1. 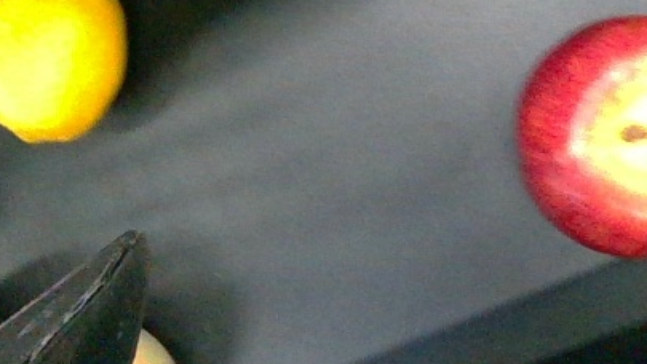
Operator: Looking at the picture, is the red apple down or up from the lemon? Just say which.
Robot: down
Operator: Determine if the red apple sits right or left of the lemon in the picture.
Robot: right
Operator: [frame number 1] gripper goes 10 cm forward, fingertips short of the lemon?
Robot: yes
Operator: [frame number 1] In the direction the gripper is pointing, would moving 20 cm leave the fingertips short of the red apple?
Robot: no
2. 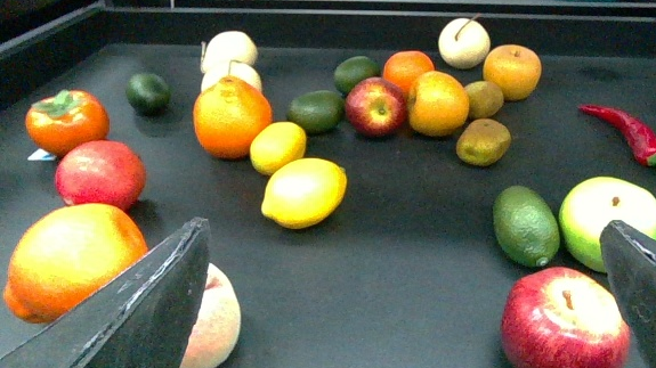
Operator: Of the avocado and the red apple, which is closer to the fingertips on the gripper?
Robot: red apple
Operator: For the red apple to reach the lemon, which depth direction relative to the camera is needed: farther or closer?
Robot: farther
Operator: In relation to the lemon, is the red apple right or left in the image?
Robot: right
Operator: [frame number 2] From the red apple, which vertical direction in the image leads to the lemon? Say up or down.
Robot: up
